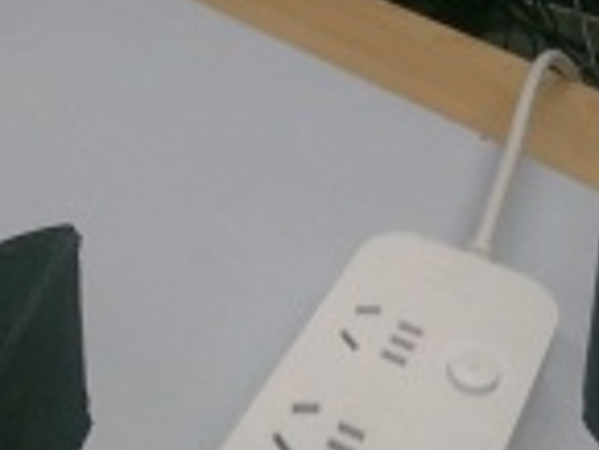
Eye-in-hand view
The image puts the point at 551,233 at a depth of 35.6 cm.
From the lens, the point at 26,357 is about 7.9 cm away.
From where the picture was taken, the point at 377,26 is about 49.9 cm away.
From where the picture was taken, the point at 377,419 is about 24.9 cm away.
Measured from the camera, the closer of the point at 10,447 and the point at 146,113 is the point at 10,447.
The camera sees the point at 530,158 at a depth of 38.7 cm.
